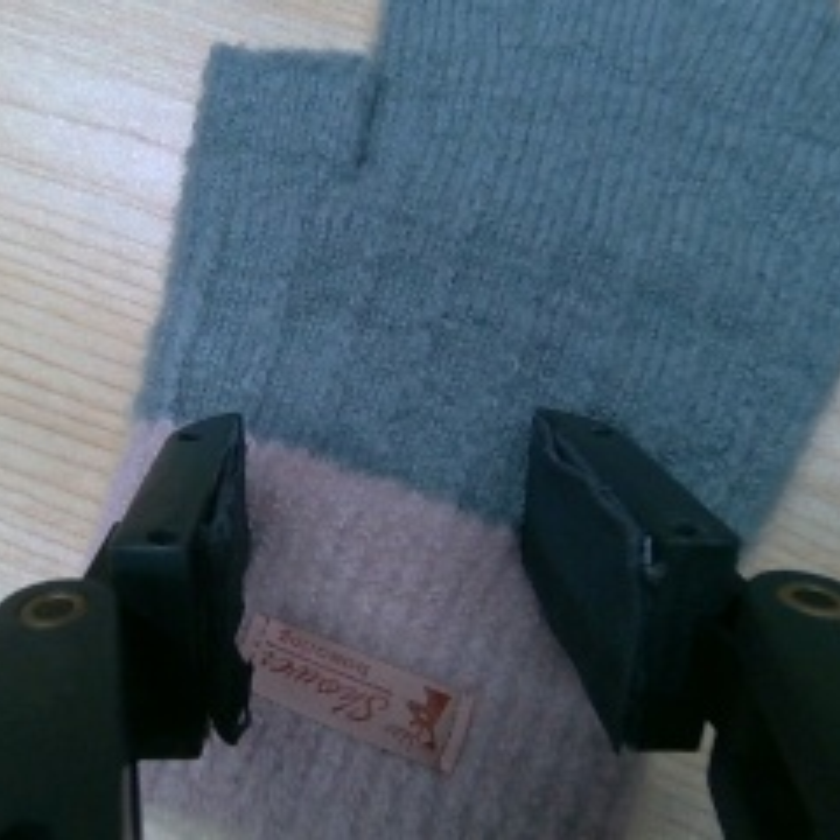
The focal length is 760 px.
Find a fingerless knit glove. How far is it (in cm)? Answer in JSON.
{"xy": [565, 264], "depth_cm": 12.0}
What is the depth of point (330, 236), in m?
0.12
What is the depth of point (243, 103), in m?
0.13
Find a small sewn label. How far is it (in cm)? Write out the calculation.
Pixel: (355, 694)
Edges: (340, 728), (366, 656)
Size in the image = √((366 - 340)² + (728 - 656)²) = 77 px
True size ≈ 1.2 cm
Distance = focal length × true size / size in the image = 760 × 1.2 / 77 = 11.8 cm
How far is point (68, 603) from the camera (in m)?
0.07
